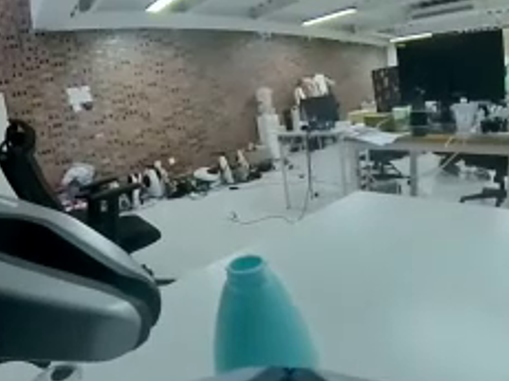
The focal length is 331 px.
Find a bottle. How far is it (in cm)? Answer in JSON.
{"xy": [263, 315], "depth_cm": 19.2}
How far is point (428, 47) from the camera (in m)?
1.67
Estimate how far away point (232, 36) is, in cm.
546.0
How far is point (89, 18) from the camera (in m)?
3.73
